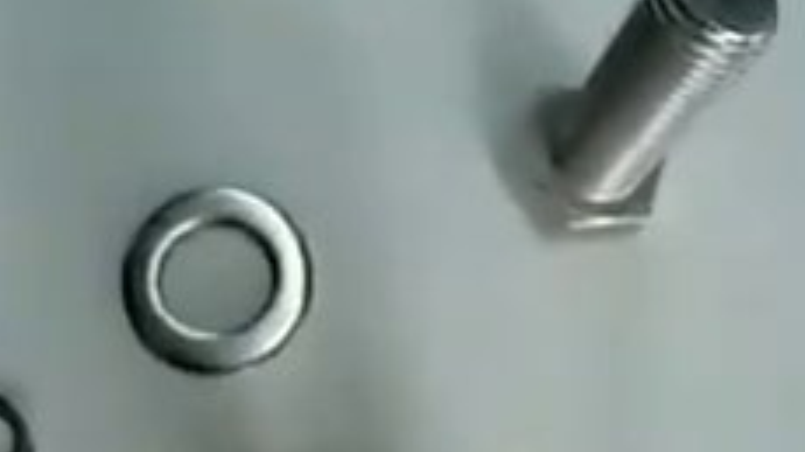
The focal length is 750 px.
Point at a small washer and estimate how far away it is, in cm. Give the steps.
Pixel: (208, 208)
Edge pixels: (217, 187), (217, 373)
Size in pixels = 373 - 187 = 186 px
Physical size ~ 3.6 cm
Distance from the camera = focal length * physical size / size in pixels = 750 * 3.6 / 186 = 14.5 cm
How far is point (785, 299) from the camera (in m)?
0.135
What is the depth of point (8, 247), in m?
0.141
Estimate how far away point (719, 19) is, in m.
0.082
